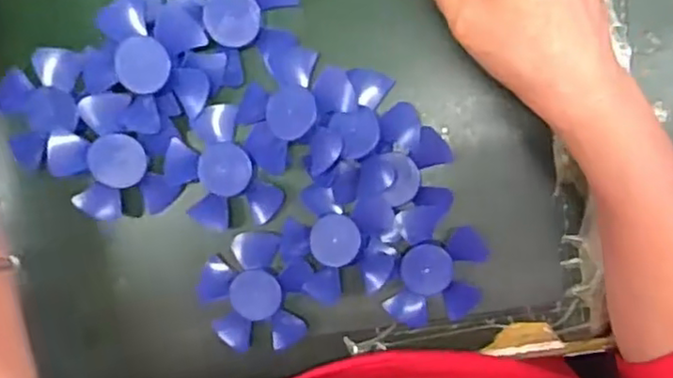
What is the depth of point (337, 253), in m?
0.38
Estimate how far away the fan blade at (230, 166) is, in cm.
38.7
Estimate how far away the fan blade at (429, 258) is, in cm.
39.1
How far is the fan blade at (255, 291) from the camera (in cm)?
40.3
